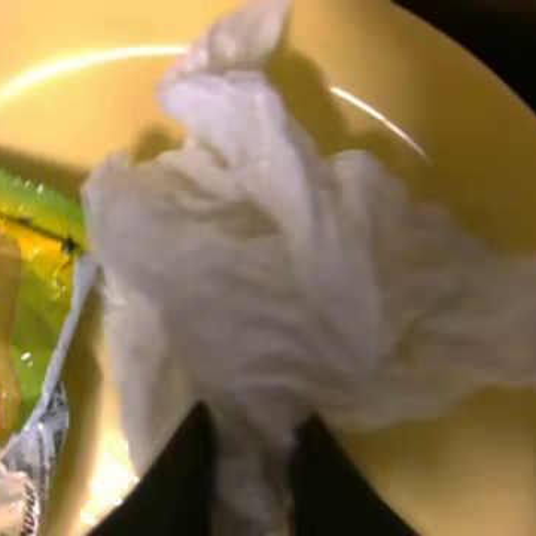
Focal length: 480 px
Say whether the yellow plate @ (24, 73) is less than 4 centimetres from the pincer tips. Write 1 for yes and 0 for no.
0
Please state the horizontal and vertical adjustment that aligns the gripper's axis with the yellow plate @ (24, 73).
left 4.5 centimetres; up 6.6 centimetres
